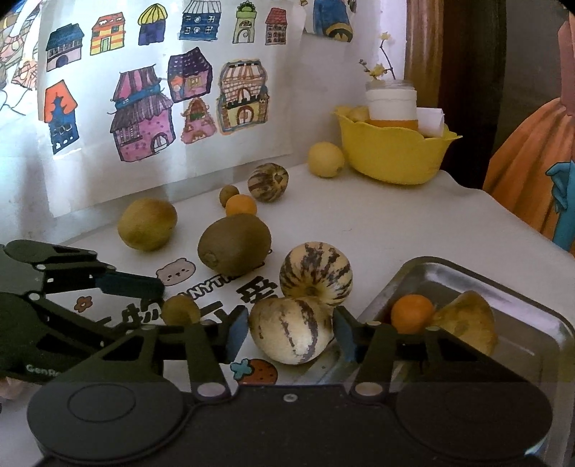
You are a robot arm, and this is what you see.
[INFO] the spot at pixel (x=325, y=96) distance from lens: 413 millimetres
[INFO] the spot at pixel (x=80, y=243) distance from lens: 261 millimetres
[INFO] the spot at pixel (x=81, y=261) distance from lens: 164 millimetres
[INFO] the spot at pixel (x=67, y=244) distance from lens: 256 millimetres
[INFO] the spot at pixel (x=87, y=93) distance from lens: 194 millimetres
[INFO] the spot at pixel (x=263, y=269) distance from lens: 244 millimetres
